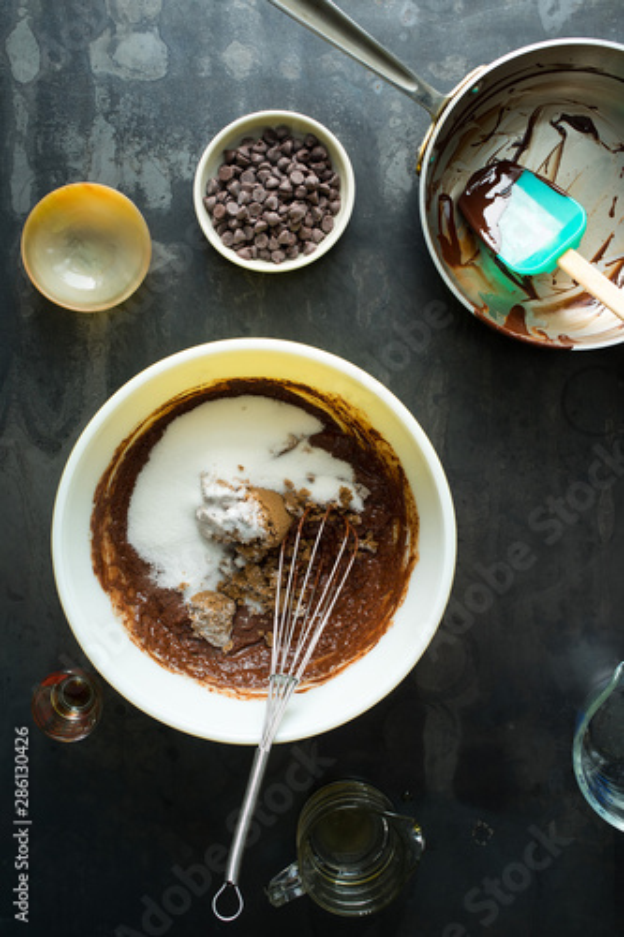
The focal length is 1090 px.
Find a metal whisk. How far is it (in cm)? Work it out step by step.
Position in the image: (291, 654)
Edge pixels: (220, 917), (328, 508)
Apparent size = √((328 - 220)² + (917 - 508)²) = 423 px
Actual size ≈ 25.4 cm
Depth = focal length × actual size / apparent size = 1090 × 25.4 / 423 = 65.5 cm
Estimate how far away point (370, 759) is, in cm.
69.7
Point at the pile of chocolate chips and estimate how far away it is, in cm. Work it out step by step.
Position in the image: (274, 195)
Edge pixels: (223, 242), (325, 148)
Apparent size = √((325 - 223)² + (242 - 148)²) = 139 px
Actual size ≈ 8.3 cm
Depth = focal length × actual size / apparent size = 1090 × 8.3 / 139 = 65.1 cm
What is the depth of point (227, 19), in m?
0.673
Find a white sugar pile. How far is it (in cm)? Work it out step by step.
Position in the image: (227, 458)
Edge pixels: (132, 544), (313, 416)
Apparent size = √((313 - 132)² + (544 - 416)²) = 222 px
Actual size ≈ 13.1 cm
Depth = focal length × actual size / apparent size = 1090 × 13.1 / 222 = 64.3 cm
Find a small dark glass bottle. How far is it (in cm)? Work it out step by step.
Position in the image: (66, 705)
Edge pixels: (51, 737), (85, 673)
Apparent size = √((85 - 51)² + (737 - 673)²) = 72 px
Actual size ≈ 4.5 cm
Depth = focal length × actual size / apparent size = 1090 × 4.5 / 72 = 68.1 cm
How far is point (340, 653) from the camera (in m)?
0.649
